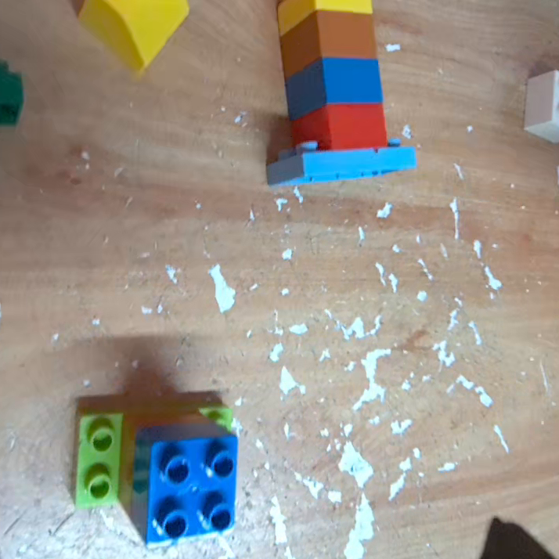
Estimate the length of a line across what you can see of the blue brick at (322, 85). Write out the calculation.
Actual size ≈ 4.2 cm
Edge pixels: (286, 93), (379, 75)
Size in pixels = √((379 - 286)² + (93 - 75)²) = 95 px
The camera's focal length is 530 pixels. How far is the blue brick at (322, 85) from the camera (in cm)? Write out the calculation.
Depth = focal length × actual size / size in pixels = 530 × 4.2 / 95 = 23.4 cm
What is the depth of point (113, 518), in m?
0.21
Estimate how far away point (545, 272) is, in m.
0.34
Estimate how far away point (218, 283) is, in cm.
23.5
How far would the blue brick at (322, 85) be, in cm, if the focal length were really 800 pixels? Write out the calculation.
Depth = focal length × actual size / size in pixels = 800 × 4.2 / 95 = 35.4 cm
